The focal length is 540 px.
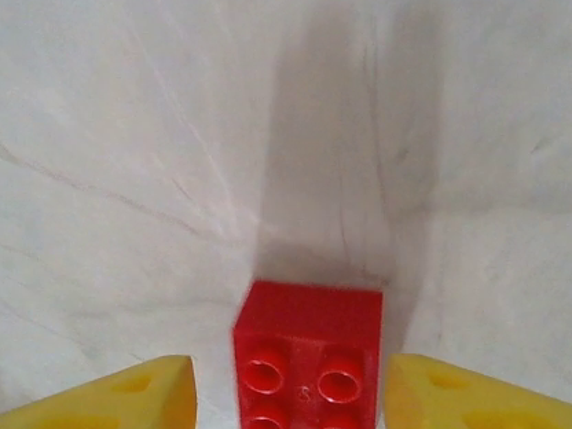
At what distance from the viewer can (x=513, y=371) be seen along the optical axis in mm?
132

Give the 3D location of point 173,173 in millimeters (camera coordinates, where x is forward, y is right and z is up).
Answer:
(124, -26, 9)

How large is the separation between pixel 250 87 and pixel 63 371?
10.8 centimetres

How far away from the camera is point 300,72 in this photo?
0.353 feet

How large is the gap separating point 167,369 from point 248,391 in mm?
44

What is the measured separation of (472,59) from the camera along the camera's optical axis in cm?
10.0

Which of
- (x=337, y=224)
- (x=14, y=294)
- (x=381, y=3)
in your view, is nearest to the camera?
(x=381, y=3)

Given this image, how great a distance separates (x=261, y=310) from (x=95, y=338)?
0.06 meters

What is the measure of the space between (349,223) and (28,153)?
3.12 inches

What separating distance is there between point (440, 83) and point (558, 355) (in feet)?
0.23

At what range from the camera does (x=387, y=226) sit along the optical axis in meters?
0.12

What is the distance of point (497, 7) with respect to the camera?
9.5 cm

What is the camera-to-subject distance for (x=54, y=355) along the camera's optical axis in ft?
0.53

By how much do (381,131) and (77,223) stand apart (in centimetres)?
7.9

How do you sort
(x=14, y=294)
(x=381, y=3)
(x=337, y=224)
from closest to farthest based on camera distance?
(x=381, y=3) → (x=337, y=224) → (x=14, y=294)

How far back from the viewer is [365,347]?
0.11m

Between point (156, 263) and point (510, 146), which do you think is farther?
point (156, 263)

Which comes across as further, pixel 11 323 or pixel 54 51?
pixel 11 323

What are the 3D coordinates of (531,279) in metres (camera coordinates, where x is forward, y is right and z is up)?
(0.120, 0.054, -0.014)

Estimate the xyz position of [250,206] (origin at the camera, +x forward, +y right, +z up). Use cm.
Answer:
(12.5, -0.8, 0.2)

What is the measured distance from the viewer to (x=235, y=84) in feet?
0.37

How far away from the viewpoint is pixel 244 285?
13.5 cm

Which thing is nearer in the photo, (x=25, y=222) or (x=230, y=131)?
(x=230, y=131)
